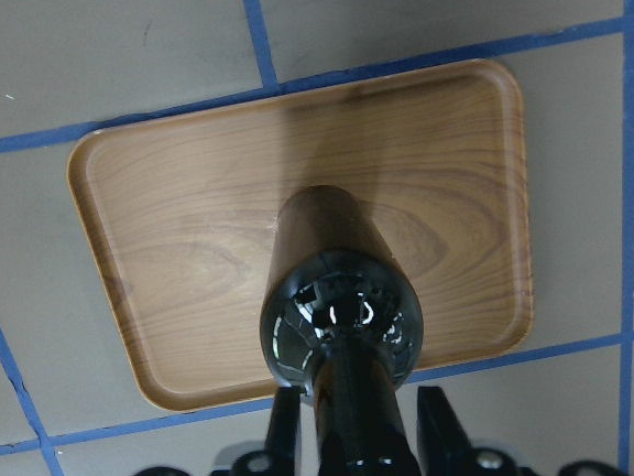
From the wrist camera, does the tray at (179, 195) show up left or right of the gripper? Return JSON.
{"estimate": "left"}
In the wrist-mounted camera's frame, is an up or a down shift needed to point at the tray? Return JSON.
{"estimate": "up"}
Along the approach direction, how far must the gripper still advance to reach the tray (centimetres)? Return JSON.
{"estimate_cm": 20.5}
